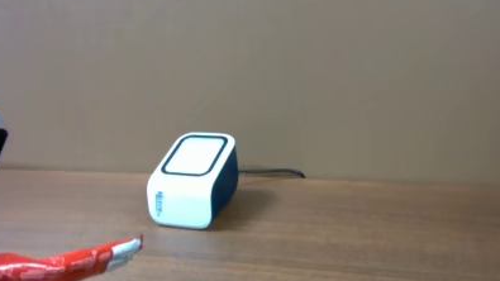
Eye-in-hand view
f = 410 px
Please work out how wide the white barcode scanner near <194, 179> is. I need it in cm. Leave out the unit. 11.2
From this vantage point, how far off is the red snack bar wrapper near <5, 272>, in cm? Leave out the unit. 21.5
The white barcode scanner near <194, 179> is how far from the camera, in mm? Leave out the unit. 500
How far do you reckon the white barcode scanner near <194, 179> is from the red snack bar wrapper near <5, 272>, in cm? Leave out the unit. 29.3
